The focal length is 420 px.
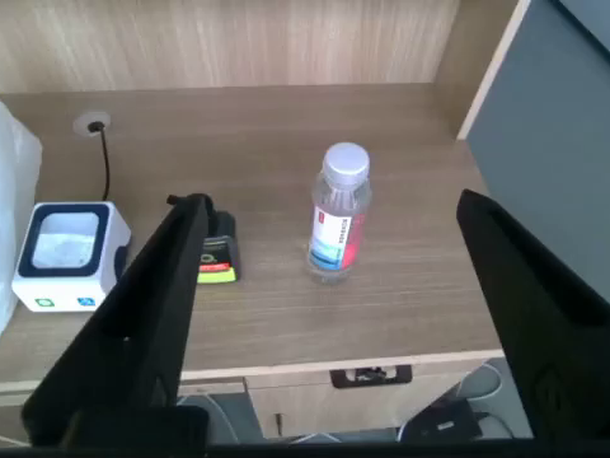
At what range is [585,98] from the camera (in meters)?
1.938

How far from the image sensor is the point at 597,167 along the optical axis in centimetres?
177.9

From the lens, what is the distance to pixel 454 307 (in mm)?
506

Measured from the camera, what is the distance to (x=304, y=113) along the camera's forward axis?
2.282 ft

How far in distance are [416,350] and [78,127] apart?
59.9 centimetres

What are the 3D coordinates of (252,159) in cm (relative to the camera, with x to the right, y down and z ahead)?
(-7.8, -10.5, 63.1)

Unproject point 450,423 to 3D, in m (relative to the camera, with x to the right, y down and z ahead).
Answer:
(0.404, 0.536, 1.153)

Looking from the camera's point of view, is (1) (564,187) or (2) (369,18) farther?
(1) (564,187)

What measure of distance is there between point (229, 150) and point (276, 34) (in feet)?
0.629

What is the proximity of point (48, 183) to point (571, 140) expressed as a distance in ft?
6.469

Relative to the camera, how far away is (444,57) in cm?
68.5

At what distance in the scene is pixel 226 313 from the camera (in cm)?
48.8

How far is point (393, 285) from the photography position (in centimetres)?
51.9

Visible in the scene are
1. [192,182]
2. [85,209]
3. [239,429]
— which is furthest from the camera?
[239,429]

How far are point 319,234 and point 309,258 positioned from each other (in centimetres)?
7.4

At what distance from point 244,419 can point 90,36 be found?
922 millimetres

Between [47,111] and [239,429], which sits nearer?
[47,111]

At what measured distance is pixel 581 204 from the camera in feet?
5.455

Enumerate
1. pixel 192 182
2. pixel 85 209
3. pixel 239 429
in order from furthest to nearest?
pixel 239 429 → pixel 192 182 → pixel 85 209

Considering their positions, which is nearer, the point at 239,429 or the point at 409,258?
the point at 409,258

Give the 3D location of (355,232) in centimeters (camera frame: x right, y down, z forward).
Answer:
(5.0, 0.3, 40.9)

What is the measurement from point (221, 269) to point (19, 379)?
0.242 meters

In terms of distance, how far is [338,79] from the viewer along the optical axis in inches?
28.22
